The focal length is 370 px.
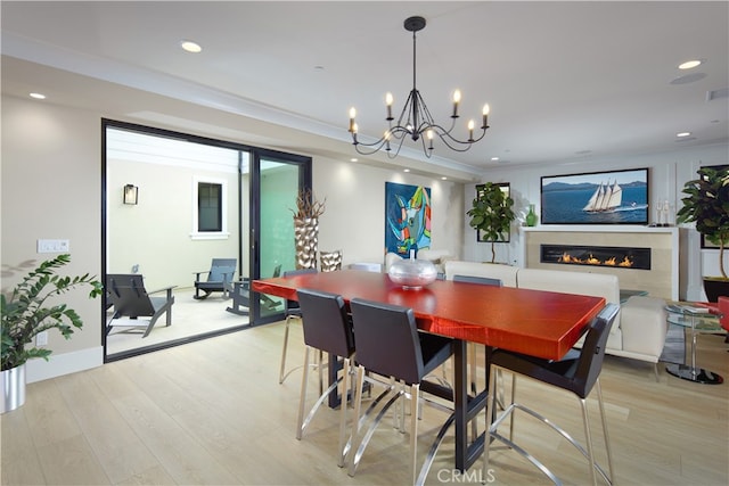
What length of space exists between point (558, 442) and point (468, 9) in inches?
104

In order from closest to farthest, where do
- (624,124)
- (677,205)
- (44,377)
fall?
(44,377) < (624,124) < (677,205)

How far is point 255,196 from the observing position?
468 cm

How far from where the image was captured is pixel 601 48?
109 inches

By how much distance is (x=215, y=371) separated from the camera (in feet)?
10.9

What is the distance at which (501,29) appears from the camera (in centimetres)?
248

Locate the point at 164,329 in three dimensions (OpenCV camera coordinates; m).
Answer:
(-2.51, 1.09, 4.70)

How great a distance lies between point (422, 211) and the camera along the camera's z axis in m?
7.49

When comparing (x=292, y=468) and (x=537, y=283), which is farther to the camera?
(x=537, y=283)

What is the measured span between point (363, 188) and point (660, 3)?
441 centimetres

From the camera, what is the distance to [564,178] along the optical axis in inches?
299

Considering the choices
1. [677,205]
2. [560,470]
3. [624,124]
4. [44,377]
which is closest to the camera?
[560,470]

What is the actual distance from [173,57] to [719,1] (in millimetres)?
3608

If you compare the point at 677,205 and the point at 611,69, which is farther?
the point at 677,205

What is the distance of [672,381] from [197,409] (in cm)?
373

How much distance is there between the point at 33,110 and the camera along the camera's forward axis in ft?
10.0

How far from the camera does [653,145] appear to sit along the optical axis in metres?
6.04

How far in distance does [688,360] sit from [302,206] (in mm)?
4414

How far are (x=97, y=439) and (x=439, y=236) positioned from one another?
266 inches

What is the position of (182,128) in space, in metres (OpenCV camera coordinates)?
(-1.86, -1.18, 3.82)

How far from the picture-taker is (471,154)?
6797 mm

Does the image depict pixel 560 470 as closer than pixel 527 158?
Yes

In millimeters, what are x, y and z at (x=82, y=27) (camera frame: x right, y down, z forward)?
(-1837, -1403, 2438)
